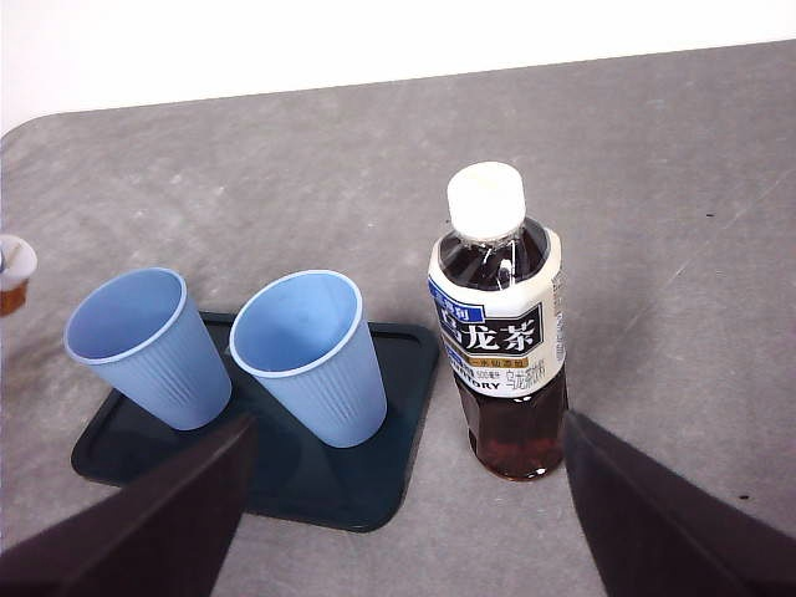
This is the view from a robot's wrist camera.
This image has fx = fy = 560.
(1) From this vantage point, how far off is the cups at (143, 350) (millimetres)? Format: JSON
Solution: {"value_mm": 347}
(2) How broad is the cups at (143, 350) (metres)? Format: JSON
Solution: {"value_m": 0.076}
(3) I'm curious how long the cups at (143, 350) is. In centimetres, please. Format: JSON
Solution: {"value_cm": 12.1}
